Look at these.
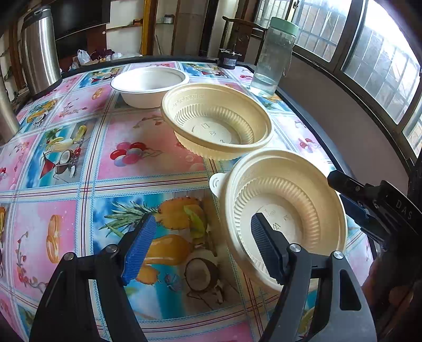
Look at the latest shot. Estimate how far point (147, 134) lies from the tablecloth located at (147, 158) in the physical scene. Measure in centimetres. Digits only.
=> 4.2
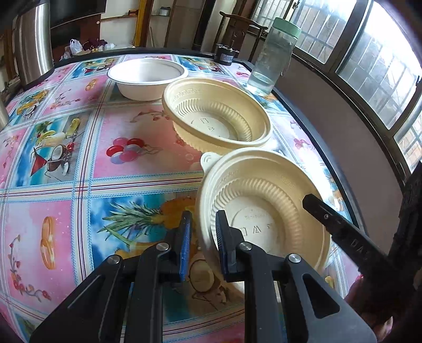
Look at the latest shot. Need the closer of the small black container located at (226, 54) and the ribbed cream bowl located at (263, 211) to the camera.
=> ribbed cream bowl
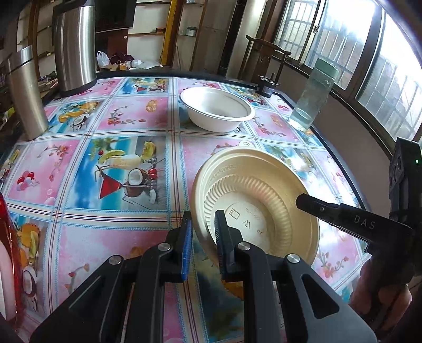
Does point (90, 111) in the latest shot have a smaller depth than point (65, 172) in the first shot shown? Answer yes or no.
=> No
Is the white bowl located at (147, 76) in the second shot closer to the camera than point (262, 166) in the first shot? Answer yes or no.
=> No
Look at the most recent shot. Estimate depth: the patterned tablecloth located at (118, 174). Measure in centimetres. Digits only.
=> 18.3
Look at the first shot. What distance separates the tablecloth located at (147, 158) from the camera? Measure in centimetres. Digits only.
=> 18.4
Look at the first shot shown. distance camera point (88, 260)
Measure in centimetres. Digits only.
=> 6.0
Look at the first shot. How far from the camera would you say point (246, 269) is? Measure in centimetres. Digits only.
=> 8.7
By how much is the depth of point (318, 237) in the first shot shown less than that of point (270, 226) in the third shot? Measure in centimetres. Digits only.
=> 3.8
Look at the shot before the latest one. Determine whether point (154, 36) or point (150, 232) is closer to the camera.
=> point (150, 232)
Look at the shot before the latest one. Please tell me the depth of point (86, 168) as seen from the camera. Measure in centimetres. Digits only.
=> 14.6
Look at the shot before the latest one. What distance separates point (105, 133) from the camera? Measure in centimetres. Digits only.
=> 17.8
